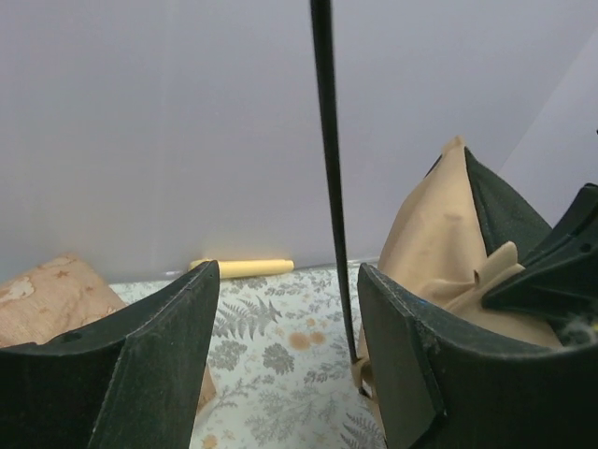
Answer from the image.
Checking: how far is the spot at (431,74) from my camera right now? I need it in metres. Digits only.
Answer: 0.686
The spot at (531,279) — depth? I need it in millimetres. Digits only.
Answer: 278
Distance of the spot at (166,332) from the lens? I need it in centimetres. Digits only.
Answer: 8.8
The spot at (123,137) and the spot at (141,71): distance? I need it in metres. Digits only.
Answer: 0.103
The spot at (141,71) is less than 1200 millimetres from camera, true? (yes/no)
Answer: yes
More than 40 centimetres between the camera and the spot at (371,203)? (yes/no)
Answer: yes
